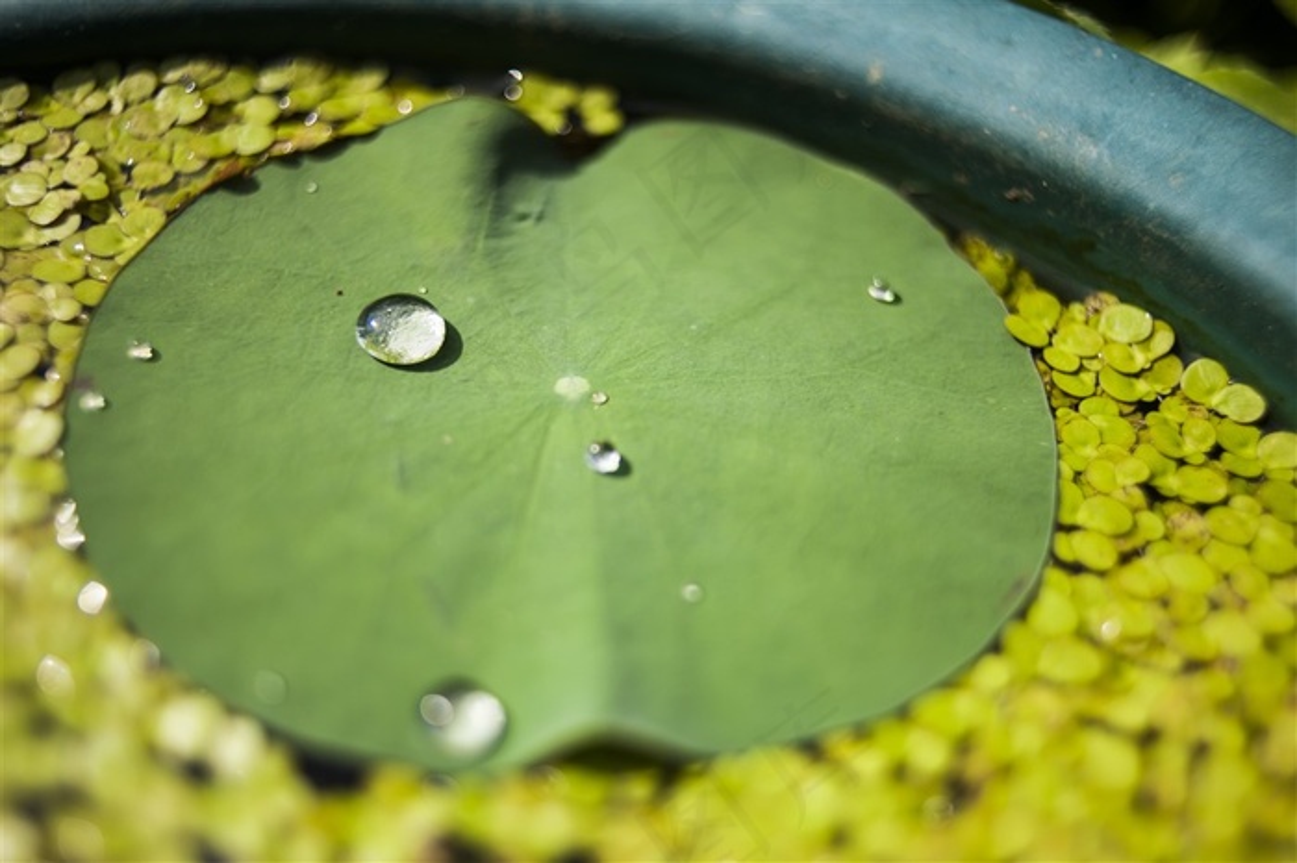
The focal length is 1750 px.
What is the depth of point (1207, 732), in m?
0.21
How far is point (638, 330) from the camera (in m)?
0.24
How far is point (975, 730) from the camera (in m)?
0.21
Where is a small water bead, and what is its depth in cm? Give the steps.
Position in the image: (401, 330)
Edge pixels: (356, 328), (445, 332)
Size in the image = √((445 − 356)² + (332 − 328)²) = 89 px
Real size ≈ 1.2 cm
Distance from the camera = focal length × real size ÷ size in the image = 1750 × 1.2 ÷ 89 = 23.6 cm
